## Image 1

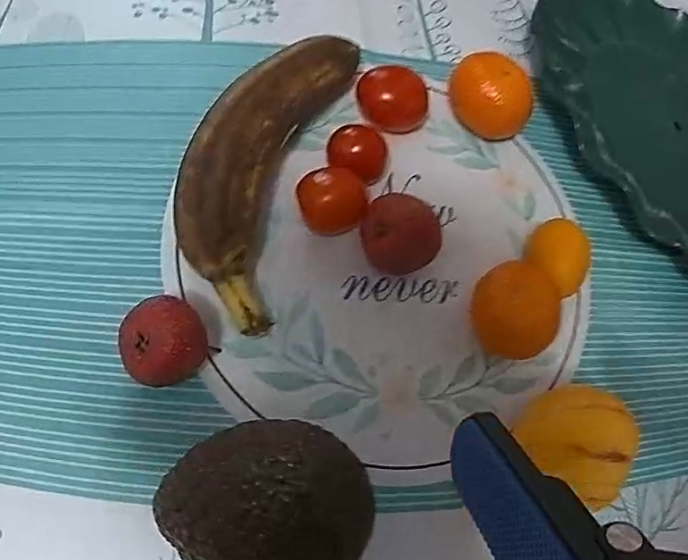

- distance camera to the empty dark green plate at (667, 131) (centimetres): 30.4
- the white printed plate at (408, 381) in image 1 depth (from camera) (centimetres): 22.2
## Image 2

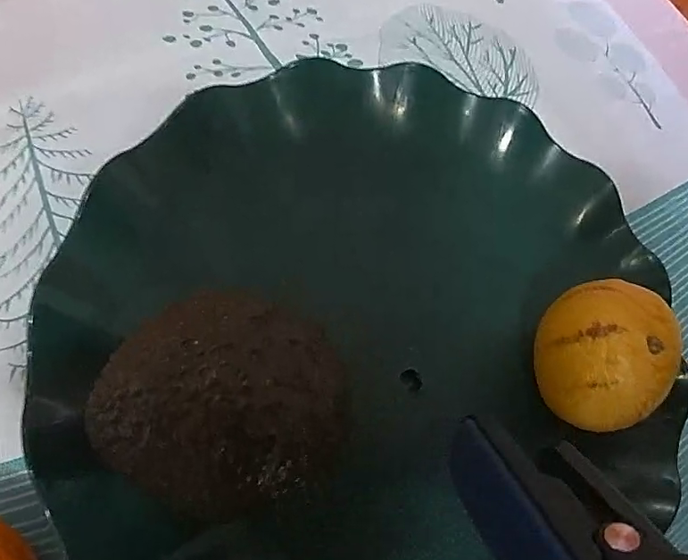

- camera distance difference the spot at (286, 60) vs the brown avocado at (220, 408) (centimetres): 11.7
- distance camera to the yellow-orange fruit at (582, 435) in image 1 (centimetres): 17.7
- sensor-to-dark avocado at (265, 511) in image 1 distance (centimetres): 13.8
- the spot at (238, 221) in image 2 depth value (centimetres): 18.8
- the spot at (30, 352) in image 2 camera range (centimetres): 14.1
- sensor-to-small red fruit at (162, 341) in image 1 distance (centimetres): 18.2
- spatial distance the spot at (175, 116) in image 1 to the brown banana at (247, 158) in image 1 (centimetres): 6.2
